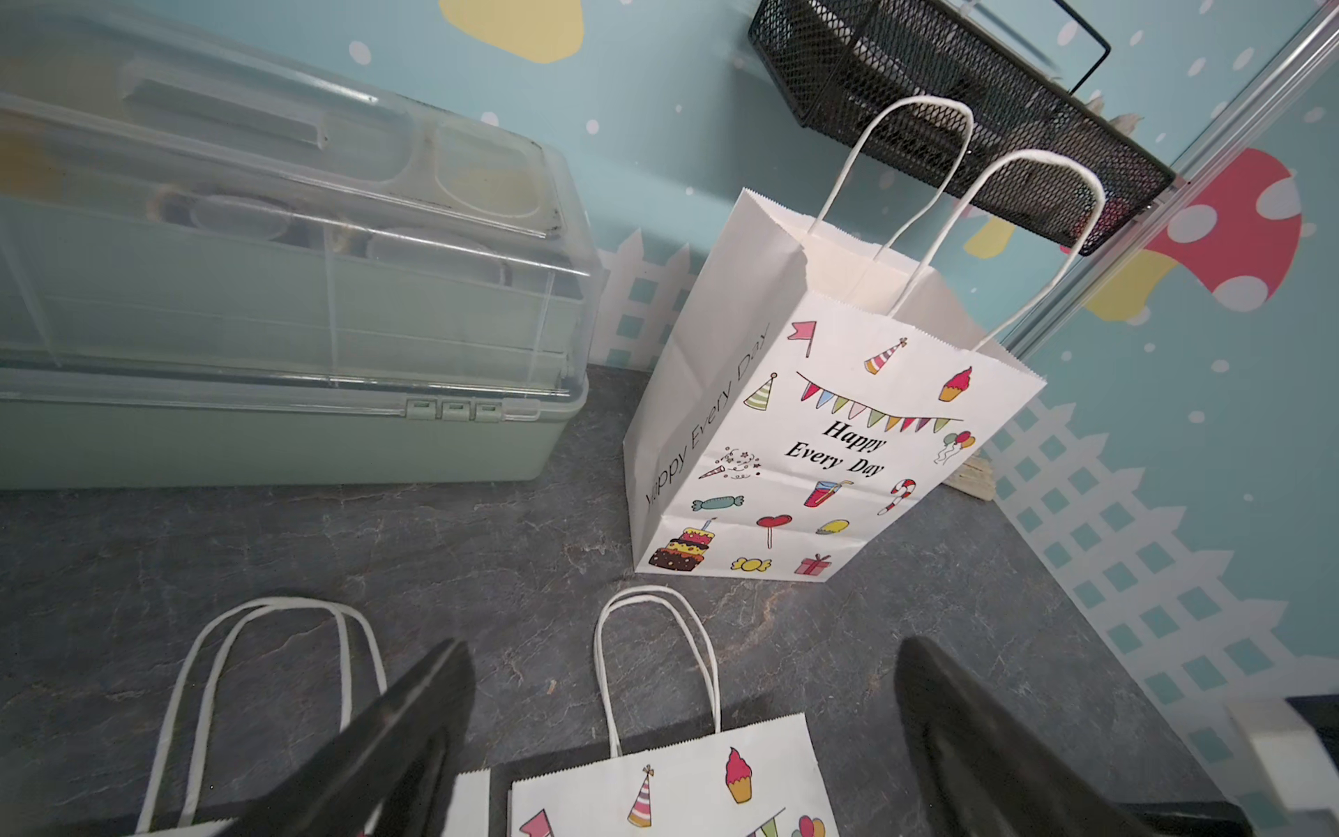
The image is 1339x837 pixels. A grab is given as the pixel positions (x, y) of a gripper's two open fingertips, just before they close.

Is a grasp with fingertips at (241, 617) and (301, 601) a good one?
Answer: No

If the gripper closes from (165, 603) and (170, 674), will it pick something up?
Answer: No

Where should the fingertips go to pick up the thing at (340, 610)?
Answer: [[280, 583], [280, 635]]

